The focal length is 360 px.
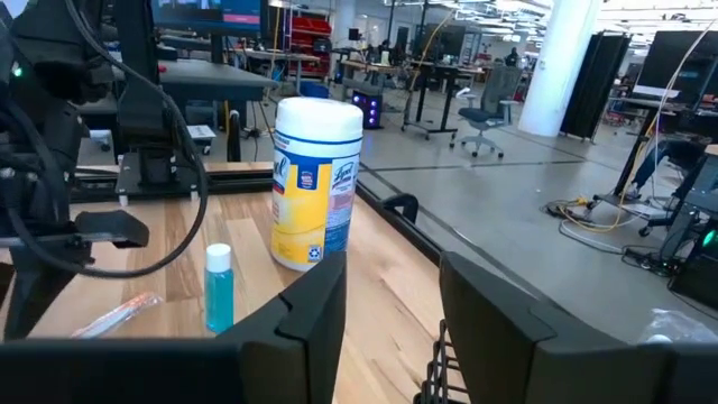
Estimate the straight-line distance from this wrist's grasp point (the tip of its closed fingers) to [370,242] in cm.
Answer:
47.7

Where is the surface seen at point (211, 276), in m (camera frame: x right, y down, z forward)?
(-0.143, 0.071, 0.353)

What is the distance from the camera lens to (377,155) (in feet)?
13.413

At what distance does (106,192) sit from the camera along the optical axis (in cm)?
59.4

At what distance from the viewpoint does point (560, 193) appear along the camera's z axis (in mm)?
3646

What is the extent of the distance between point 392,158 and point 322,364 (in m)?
4.045

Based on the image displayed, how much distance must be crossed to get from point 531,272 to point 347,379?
2196 millimetres

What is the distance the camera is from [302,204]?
446mm

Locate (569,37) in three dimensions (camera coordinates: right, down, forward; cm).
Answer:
(300.7, -236.9, 518.7)

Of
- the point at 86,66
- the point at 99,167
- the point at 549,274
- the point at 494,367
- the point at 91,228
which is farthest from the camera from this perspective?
the point at 549,274

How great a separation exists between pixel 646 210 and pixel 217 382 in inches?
155.61

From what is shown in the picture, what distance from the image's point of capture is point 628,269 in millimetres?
2423

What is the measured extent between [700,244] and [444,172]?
2.085m

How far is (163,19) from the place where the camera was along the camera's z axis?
1108 millimetres

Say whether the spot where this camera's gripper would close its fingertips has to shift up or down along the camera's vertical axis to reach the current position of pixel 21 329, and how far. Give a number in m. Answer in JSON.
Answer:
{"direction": "down", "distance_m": 0.076}

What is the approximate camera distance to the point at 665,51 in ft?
9.108

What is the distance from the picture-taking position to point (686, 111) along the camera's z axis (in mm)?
2653

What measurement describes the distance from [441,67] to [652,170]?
272.7 centimetres

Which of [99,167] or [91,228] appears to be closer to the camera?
[91,228]

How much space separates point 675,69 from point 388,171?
2379 mm

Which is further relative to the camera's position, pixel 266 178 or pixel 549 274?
pixel 549 274

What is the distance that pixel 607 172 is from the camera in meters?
4.484

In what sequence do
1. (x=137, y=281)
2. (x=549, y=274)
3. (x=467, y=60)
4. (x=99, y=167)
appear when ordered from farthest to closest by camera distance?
(x=467, y=60), (x=549, y=274), (x=99, y=167), (x=137, y=281)

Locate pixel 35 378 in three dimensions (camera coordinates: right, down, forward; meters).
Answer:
(-0.032, 0.017, 0.035)

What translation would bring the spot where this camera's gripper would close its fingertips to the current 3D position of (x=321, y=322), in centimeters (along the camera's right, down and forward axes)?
(-1.8, 0.4, -4.0)

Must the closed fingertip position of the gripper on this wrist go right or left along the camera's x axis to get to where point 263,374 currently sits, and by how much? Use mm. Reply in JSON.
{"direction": "left", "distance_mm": 21}

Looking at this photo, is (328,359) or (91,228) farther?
(91,228)
